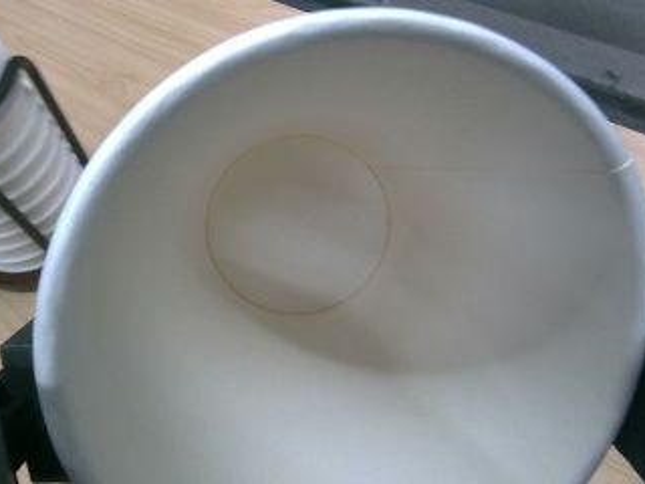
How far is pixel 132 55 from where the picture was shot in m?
0.403

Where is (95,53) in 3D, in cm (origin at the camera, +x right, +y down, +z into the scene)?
(-21.5, -17.9, 40.5)

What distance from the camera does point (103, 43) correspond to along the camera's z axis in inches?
16.23

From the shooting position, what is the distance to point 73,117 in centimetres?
36.1

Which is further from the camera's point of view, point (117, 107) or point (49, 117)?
point (117, 107)

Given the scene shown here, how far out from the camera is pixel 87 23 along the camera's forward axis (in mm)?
429

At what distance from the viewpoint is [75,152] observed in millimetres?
272

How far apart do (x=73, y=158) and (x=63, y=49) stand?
214mm

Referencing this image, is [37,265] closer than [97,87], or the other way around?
[37,265]

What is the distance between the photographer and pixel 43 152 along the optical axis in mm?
232

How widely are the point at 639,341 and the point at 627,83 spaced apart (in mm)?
1498

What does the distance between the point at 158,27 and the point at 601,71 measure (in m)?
1.311

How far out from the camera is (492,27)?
4.520 feet

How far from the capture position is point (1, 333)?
0.265 metres

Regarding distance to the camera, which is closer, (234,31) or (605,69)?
(234,31)

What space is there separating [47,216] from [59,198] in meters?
0.013

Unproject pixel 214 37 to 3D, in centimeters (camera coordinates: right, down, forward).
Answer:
(-10.5, -19.9, 42.0)
